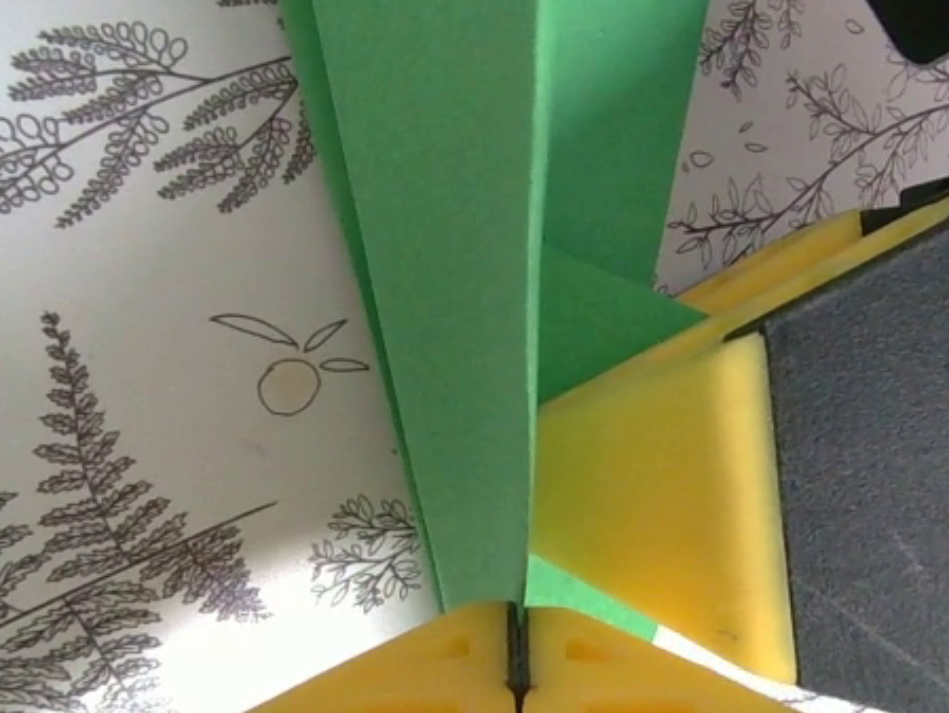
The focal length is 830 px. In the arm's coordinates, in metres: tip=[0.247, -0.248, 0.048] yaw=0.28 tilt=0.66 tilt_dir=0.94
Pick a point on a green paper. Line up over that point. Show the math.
Green paper: at (601, 318)
Spot straight below the gripper: (393, 563)
Offset right in the image: about 0.023 m
Offset up in the image: about 0.036 m
Image right, in the arm's axes = (cos(yaw), sin(yaw)) = (cos(0.28), sin(0.28)) = (0.961, 0.276)
Image up, in the arm's axes = (-sin(yaw), cos(yaw)) = (-0.276, 0.961)
Move = offset right * image right + offset up * image up = 0.023 * (0.961, 0.276) + 0.036 * (-0.276, 0.961) = (0.012, 0.041) m
Goal = tip + move = (0.247, -0.248) + (0.012, 0.041) = (0.259, -0.207) m
Distance to move = sqrt(0.012^2 + 0.041^2) = 0.043 m
Lined up before moving (within 0.02 m)? 0.043 >= 0.02, so no
